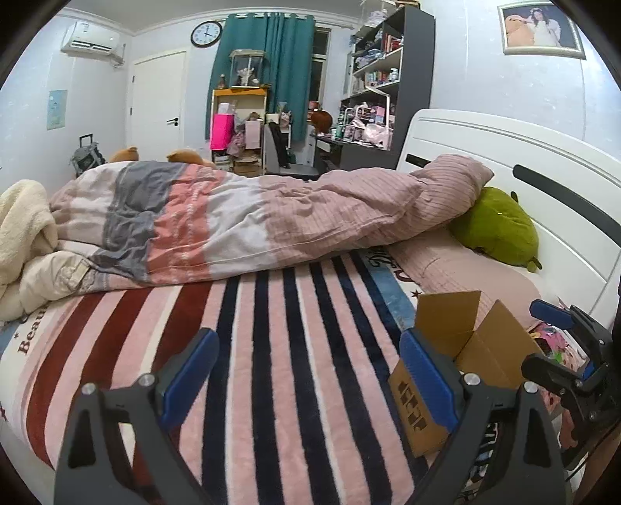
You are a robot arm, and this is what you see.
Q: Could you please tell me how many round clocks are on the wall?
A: Just one
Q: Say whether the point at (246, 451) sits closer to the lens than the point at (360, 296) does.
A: yes
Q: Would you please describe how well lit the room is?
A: Brightly and fairly evenly lit
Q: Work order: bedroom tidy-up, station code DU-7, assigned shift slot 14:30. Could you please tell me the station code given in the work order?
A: The station code is DU-7.
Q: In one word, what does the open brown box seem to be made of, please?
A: Cardboard
